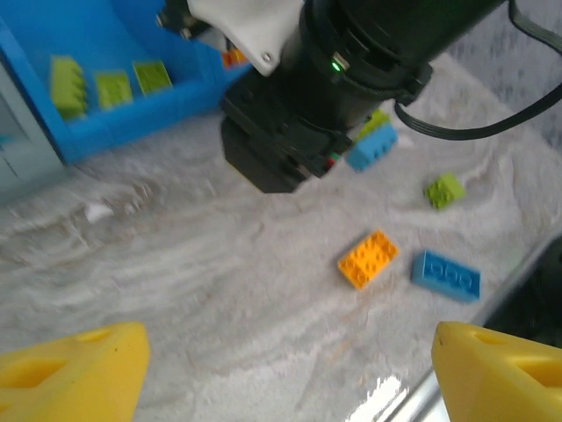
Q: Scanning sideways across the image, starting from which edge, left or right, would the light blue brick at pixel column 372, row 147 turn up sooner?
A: Right.
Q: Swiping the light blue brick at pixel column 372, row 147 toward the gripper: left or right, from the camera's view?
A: Left.
